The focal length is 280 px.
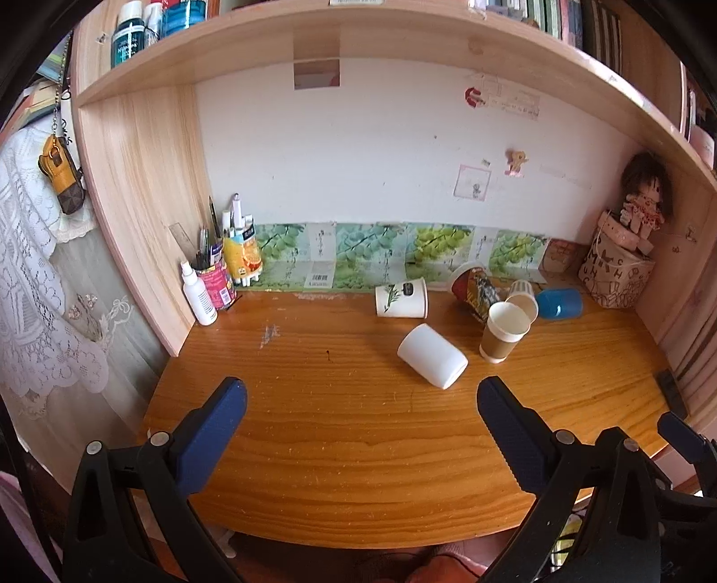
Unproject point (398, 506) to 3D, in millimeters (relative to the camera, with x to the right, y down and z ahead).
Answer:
(46, 243, 255)

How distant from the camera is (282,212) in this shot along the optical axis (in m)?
0.549

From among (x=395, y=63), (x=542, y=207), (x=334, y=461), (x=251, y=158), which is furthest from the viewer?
(x=542, y=207)

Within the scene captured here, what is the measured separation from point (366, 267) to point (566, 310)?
0.450m

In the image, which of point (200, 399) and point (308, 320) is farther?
point (308, 320)

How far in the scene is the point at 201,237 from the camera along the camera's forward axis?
0.461m

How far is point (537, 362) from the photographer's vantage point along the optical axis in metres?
0.407

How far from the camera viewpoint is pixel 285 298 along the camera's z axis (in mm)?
535

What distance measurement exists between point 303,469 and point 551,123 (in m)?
0.746

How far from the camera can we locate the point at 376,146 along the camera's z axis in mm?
457

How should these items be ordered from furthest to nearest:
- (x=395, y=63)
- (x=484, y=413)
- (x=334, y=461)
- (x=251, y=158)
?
(x=251, y=158), (x=395, y=63), (x=334, y=461), (x=484, y=413)

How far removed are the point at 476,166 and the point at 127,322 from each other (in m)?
0.722

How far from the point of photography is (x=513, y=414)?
0.076 metres

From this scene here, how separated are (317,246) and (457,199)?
1.049 feet

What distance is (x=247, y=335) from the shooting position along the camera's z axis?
0.459 m

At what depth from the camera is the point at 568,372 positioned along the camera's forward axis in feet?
1.260

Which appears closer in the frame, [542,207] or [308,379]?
[308,379]

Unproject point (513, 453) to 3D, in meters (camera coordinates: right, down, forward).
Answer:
(0.052, 0.052, 0.071)

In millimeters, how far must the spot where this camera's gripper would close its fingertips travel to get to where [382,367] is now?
293

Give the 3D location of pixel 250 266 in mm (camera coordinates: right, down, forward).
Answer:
(-222, -68, 528)

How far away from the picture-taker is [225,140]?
0.436 m

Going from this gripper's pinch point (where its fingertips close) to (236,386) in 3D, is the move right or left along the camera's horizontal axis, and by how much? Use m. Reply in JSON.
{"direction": "left", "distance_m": 0.048}

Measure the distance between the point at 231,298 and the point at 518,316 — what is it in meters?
0.526

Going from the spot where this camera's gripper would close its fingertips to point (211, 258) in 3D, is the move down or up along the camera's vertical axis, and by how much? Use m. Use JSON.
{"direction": "up", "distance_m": 0.104}

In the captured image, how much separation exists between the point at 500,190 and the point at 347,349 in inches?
17.66

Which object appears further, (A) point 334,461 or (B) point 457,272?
(B) point 457,272

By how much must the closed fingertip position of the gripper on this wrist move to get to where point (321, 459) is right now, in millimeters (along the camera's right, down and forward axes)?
(-47, 166, 173)
